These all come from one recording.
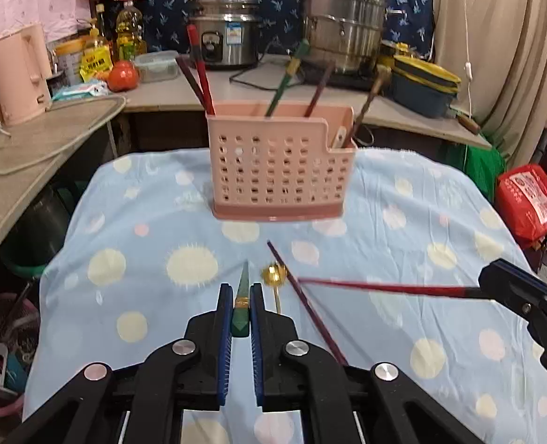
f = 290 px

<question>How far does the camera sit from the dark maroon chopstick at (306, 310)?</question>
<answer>294 mm</answer>
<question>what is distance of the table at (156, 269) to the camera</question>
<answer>311 mm</answer>
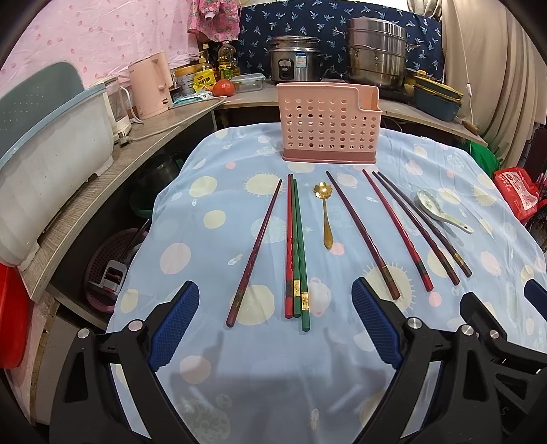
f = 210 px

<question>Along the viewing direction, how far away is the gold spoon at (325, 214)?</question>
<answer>278 mm</answer>
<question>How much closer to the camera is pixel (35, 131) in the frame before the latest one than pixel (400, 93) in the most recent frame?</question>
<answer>200 mm</answer>
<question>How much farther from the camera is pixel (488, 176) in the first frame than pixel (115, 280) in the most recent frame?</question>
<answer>355 mm</answer>
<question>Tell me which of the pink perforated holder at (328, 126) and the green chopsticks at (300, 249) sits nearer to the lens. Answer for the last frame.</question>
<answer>the green chopsticks</answer>
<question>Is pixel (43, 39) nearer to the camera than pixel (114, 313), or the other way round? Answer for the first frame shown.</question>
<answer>pixel (114, 313)</answer>
